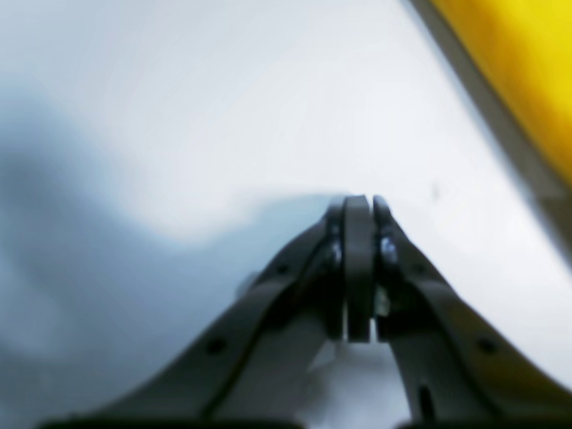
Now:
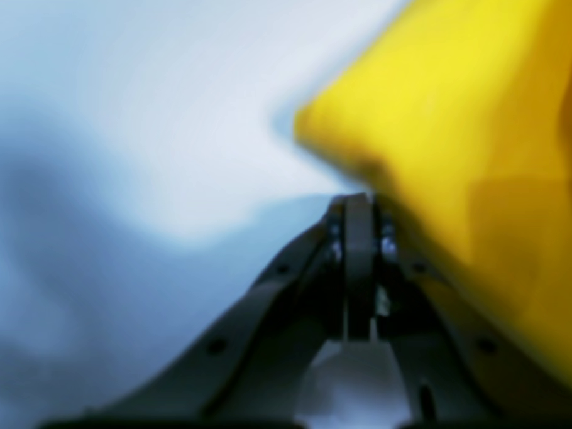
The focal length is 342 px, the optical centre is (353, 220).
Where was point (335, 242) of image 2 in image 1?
on the gripper
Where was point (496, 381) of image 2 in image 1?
on the gripper
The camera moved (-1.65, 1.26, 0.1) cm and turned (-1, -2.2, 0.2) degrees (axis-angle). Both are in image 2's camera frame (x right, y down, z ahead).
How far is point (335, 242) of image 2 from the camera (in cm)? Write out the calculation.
In image 1: it moves with the camera, so can't triangulate
Depth by eye ≈ 9.4 cm
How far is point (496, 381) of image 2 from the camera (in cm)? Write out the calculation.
In image 1: it moves with the camera, so can't triangulate
Depth by eye ≈ 5.4 cm
